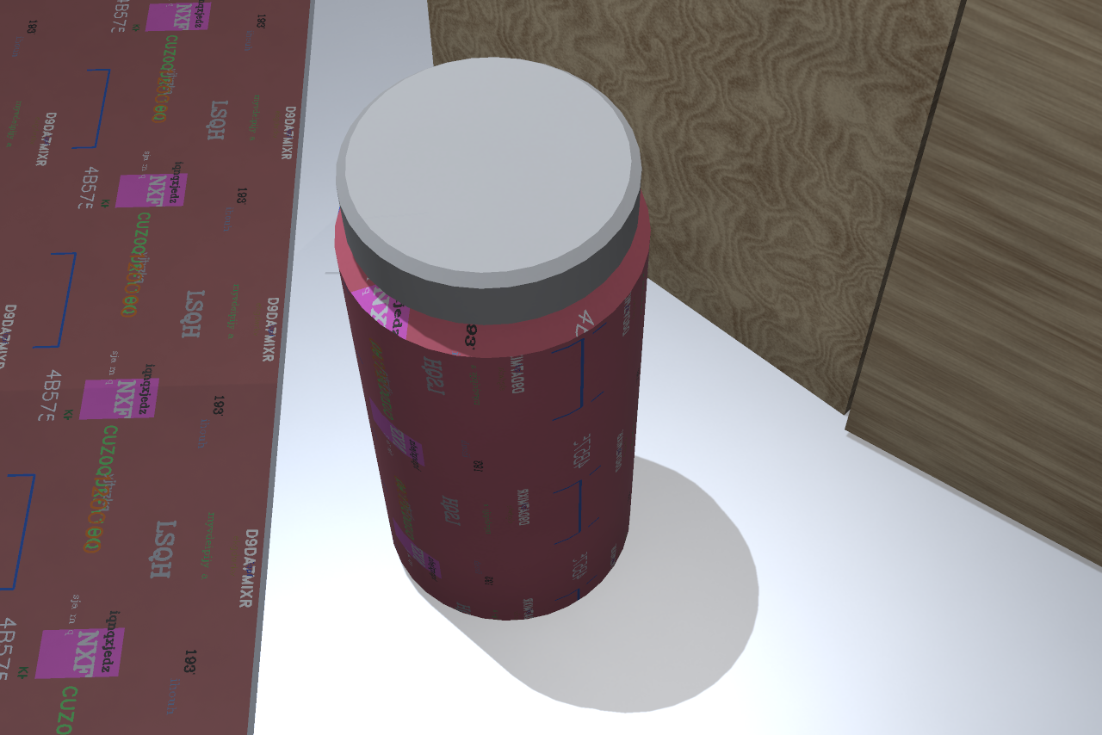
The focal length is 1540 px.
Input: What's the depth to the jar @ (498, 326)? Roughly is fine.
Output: 28 cm
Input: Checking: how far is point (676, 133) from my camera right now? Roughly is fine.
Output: 39 cm
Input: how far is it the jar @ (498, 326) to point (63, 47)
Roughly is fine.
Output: 156 cm
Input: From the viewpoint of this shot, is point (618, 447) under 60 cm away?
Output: Yes
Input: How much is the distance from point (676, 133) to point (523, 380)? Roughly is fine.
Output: 12 cm
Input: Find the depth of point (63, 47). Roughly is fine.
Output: 171 cm
